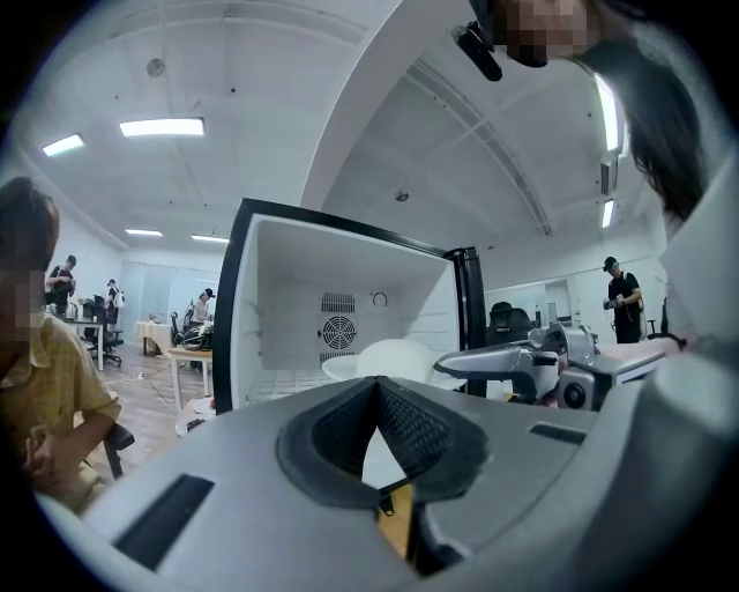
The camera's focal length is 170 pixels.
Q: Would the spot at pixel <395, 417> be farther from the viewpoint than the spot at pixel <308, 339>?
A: nope
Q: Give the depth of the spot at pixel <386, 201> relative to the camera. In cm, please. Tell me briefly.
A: It's about 245.7 centimeters away.
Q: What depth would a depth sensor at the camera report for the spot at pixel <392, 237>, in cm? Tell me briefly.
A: Somewhere near 27.4 centimeters.
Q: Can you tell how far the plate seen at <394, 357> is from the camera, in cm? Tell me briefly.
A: It's 16.5 centimeters away.
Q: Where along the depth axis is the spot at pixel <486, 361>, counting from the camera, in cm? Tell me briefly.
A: Depth: 13.0 centimeters.
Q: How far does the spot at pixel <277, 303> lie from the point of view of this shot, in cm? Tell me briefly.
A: 35.6 centimeters, roughly.
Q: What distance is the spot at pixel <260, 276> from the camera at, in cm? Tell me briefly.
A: The spot at pixel <260, 276> sits about 24.6 centimeters away.
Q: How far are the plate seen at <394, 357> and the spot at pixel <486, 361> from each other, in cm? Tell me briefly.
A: Best guess: 8.5 centimeters.
